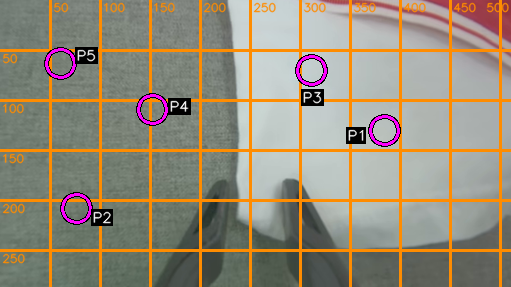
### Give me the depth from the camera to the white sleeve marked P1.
124 mm

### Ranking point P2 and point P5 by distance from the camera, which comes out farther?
point P5

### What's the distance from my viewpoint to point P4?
116 mm

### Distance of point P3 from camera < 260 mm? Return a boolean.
true

